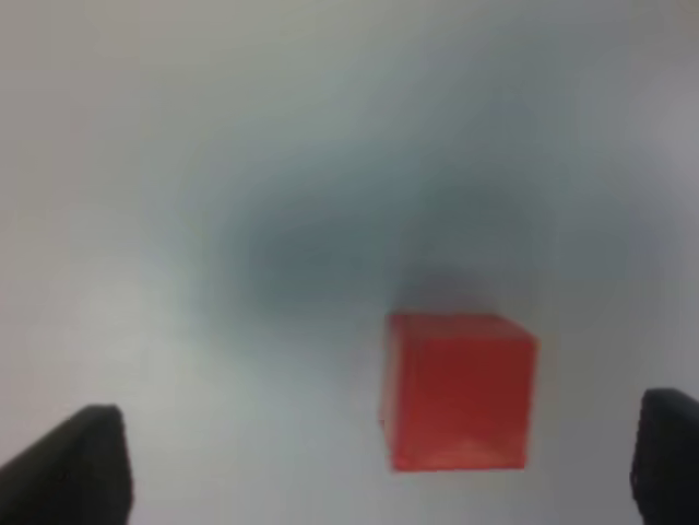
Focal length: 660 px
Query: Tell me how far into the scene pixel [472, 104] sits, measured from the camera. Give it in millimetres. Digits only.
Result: 225
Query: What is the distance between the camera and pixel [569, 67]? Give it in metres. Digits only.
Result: 0.226
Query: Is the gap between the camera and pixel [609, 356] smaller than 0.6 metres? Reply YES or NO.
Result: YES.
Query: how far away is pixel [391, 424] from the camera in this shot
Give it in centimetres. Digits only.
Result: 19.8
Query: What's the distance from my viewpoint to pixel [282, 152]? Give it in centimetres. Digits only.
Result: 22.3
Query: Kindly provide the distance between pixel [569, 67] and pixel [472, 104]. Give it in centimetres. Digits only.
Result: 3.5
